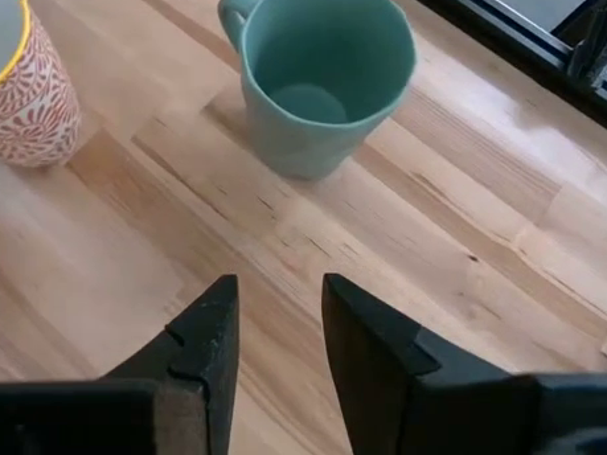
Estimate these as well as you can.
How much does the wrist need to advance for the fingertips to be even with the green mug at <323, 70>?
around 8.1 in
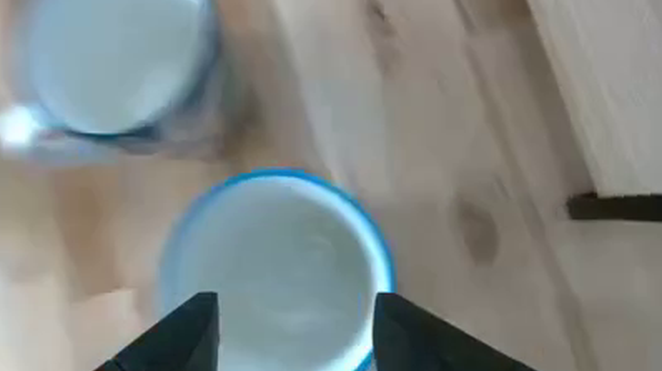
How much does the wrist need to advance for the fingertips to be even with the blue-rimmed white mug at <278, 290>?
around 3.9 in
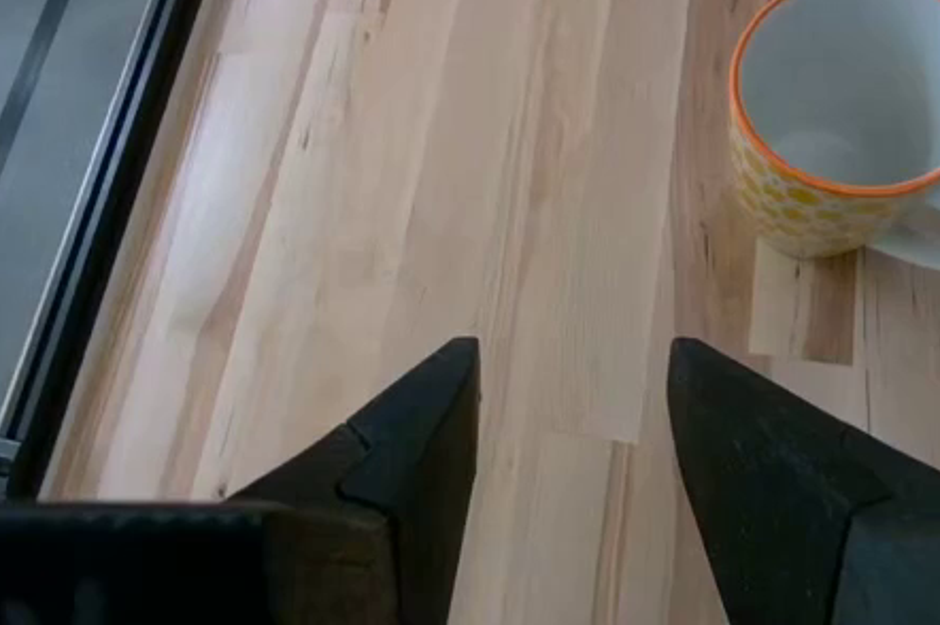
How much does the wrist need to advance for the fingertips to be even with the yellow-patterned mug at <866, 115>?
around 8.1 in
